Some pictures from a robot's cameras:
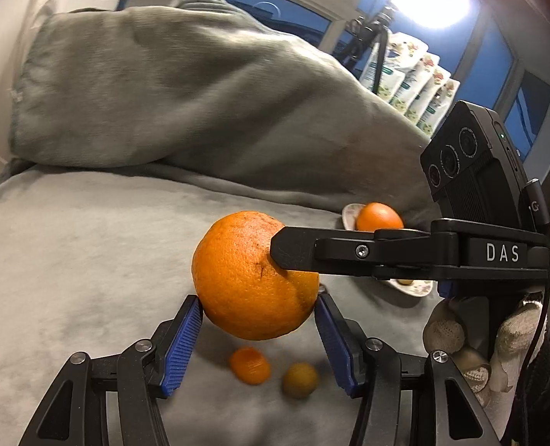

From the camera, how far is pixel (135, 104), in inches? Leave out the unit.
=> 7.4
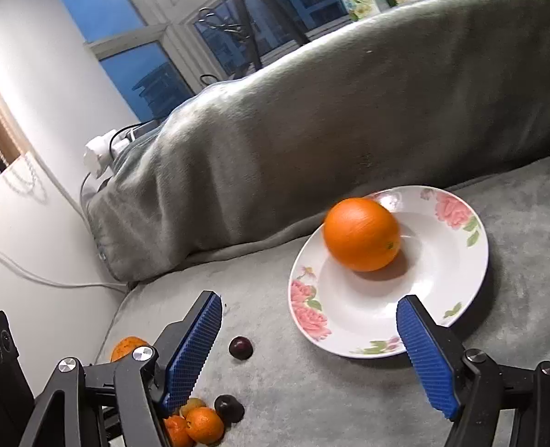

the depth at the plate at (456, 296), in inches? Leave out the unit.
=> 6.3
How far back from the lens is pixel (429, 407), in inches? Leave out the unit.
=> 5.2
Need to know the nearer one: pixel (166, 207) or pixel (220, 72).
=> pixel (166, 207)
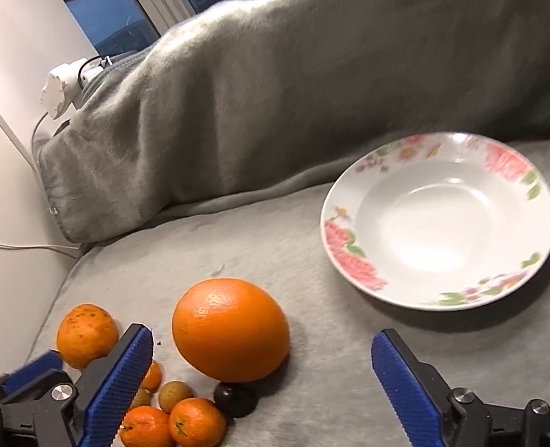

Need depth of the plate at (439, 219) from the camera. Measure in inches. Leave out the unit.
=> 8.3
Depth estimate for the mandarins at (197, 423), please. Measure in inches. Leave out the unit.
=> 5.8
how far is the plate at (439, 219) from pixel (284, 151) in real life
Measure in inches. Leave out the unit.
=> 6.5
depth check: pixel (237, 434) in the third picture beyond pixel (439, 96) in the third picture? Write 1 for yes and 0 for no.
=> 0
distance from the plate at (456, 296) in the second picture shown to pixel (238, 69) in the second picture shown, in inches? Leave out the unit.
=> 43.0
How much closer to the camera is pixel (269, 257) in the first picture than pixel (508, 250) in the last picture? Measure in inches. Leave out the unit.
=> 2.0
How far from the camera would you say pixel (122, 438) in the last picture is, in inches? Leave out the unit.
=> 5.9
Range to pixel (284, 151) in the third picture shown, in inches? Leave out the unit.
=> 12.2
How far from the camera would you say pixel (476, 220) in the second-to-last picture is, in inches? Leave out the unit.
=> 7.1
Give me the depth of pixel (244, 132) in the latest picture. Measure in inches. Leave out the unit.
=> 11.7
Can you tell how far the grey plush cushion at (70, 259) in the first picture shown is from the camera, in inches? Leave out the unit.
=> 5.3
